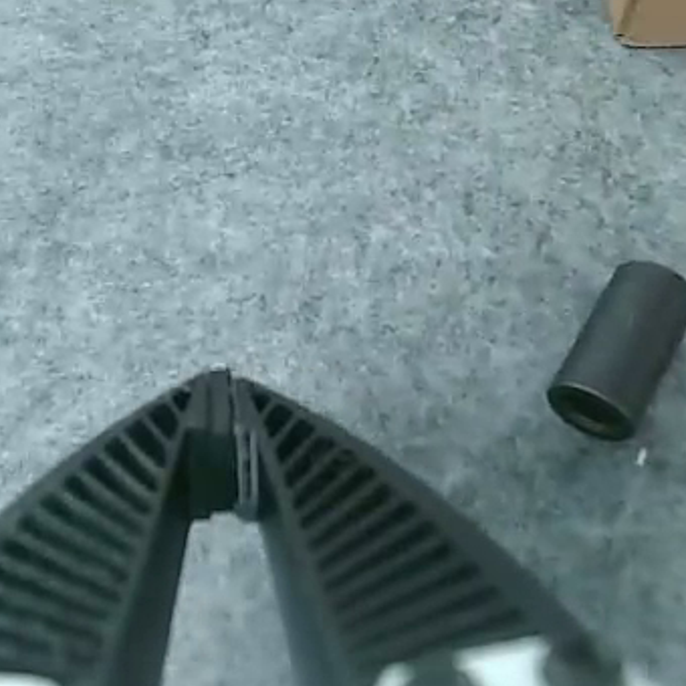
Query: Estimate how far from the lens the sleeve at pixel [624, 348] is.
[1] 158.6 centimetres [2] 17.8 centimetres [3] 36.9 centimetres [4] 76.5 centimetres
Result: [2]
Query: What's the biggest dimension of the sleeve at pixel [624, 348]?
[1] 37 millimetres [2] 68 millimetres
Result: [1]
